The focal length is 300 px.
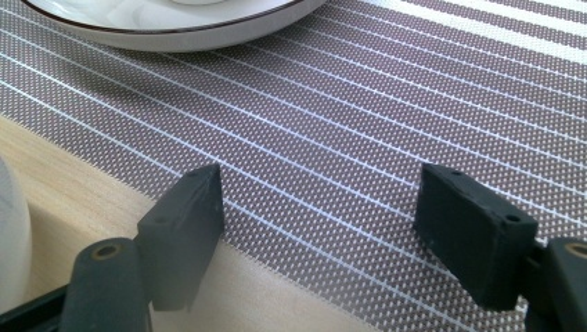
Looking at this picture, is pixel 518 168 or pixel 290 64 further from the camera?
pixel 290 64

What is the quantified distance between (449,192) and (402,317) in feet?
0.139

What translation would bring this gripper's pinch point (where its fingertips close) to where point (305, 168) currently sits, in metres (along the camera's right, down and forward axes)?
(-0.004, -0.005, 0.006)

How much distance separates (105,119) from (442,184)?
13.5 cm

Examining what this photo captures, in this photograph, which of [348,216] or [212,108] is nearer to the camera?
[348,216]

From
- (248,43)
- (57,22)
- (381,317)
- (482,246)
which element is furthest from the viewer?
(248,43)

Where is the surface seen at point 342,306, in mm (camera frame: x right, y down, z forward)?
(16, 44, 93)

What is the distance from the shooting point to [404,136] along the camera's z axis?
0.411ft

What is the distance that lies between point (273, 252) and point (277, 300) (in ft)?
0.050

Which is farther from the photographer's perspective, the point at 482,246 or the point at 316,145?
the point at 316,145

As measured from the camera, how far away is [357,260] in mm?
100

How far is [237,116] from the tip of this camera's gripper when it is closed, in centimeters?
4.7

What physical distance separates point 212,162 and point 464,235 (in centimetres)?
9.0

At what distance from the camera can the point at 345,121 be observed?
0.129 meters

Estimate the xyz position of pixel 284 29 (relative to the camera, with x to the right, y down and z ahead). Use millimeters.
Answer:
(-4, -72, 161)

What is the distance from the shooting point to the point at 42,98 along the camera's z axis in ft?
0.453

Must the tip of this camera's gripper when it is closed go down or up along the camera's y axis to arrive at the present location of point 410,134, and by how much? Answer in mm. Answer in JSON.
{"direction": "up", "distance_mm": 19}

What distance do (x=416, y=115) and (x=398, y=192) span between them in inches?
1.56

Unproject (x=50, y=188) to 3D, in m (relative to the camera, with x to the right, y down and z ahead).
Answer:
(-0.093, 0.009, 0.115)

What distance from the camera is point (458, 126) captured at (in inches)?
5.01

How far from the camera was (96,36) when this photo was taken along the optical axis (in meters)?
0.118

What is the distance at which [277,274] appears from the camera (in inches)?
3.87

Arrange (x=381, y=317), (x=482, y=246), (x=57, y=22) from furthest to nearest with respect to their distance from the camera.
(x=57, y=22) → (x=381, y=317) → (x=482, y=246)

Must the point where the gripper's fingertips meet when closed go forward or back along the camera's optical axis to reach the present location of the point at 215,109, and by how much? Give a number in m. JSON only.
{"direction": "forward", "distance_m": 0.021}

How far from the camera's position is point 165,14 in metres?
0.155

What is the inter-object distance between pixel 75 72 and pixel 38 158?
0.162ft

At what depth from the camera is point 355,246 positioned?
102 millimetres
